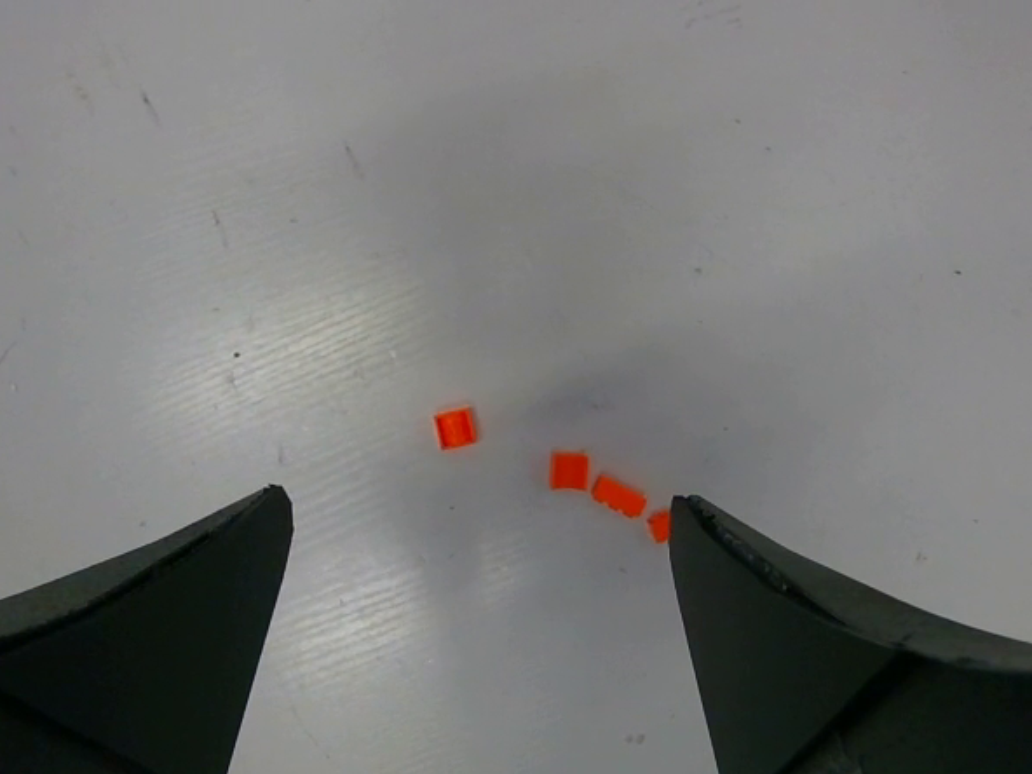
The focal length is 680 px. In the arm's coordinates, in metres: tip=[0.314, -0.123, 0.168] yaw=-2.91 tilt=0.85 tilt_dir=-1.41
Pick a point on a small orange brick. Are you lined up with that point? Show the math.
Small orange brick: pixel (455, 426)
Going straight down, the gripper lands at: (463, 449)
Error right in the image ≈ -0.004 m
Error up in the image ≈ 0.010 m
Image right, in the arm's axes = (cos(yaw), sin(yaw)) = (cos(-2.91), sin(-2.91)) = (-0.973, -0.230)
Image up, in the arm's axes = (-sin(yaw), cos(yaw)) = (0.230, -0.973)
Move = error right × image right + error up × image up = -0.004 × (-0.973, -0.230) + 0.010 × (0.230, -0.973) = (0.006, -0.009) m
New position = tip + move = (0.314, -0.123) + (0.006, -0.009) = (0.320, -0.132) m
Distance to move = √(0.006² + (-0.009)²) = 0.011 m
Lined up (within 0.02 m)? 0.011 < 0.02, so yes
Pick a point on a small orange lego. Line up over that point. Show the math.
Small orange lego: pixel (621, 497)
Going straight down, the gripper lands at: (463, 449)
Error right in the image ≈ 0.072 m
Error up in the image ≈ -0.021 m
Image right, in the arm's axes = (cos(yaw), sin(yaw)) = (cos(-2.91), sin(-2.91)) = (-0.973, -0.230)
Image up, in the arm's axes = (-sin(yaw), cos(yaw)) = (0.230, -0.973)
Move = error right × image right + error up × image up = 0.072 × (-0.973, -0.230) + (-0.021) × (0.230, -0.973) = (-0.075, 0.004) m
New position = tip + move = (0.314, -0.123) + (-0.075, 0.004) = (0.239, -0.119) m
Distance to move = √((-0.075)² + 0.004²) = 0.075 m
Lined up before the move (within 0.02 m)? 0.075 ≥ 0.02, so no
